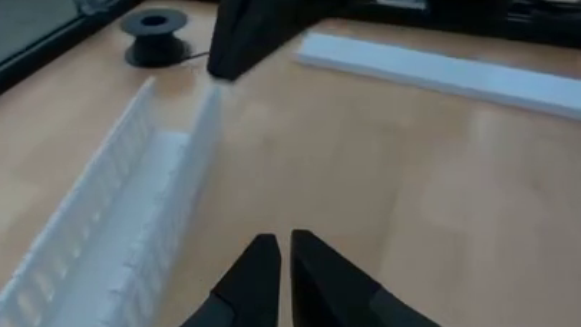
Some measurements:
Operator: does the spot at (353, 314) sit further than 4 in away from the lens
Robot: no
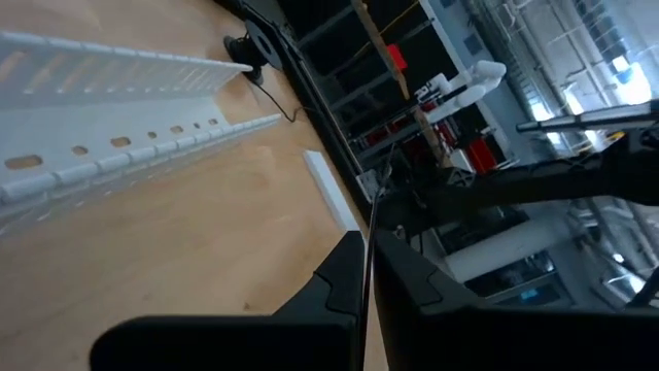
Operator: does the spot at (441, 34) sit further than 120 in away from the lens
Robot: yes
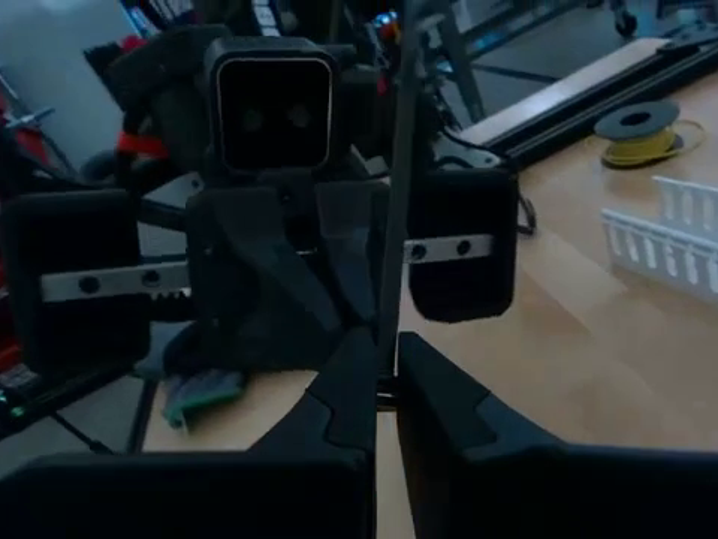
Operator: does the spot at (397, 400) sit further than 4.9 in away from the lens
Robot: no
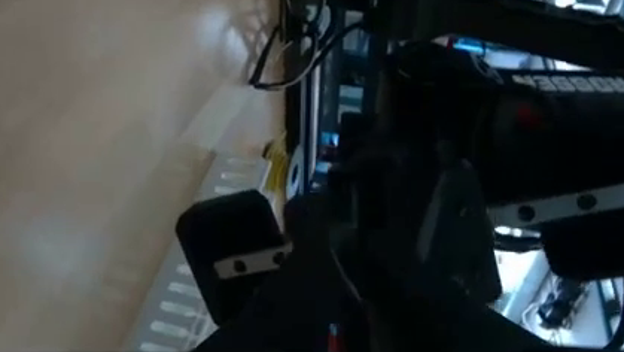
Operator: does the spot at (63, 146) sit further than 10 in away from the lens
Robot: no
